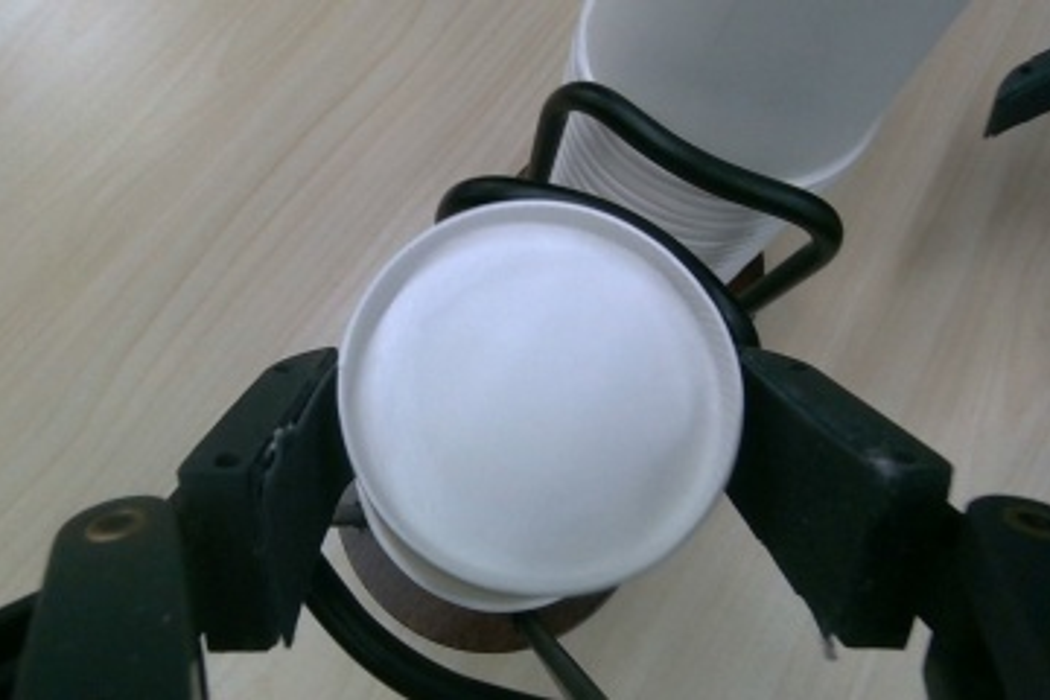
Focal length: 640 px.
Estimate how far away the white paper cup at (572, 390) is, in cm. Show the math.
True size ≈ 5.2 cm
Opposite edges: (347, 447), (732, 350)
Size in pixels = √((732 - 347)² + (447 - 350)²) = 397 px
Depth = focal length · true size / size in pixels = 640 · 5.2 / 397 = 8.4 cm
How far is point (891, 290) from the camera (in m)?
0.253
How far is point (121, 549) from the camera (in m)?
0.061
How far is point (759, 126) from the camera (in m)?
0.125
